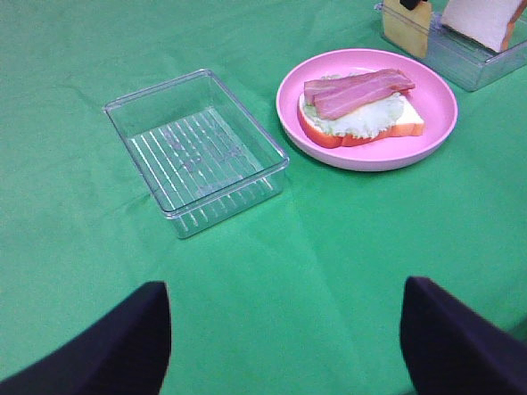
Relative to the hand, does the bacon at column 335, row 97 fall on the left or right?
Right
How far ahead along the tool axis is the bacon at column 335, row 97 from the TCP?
Approx. 0.425 metres
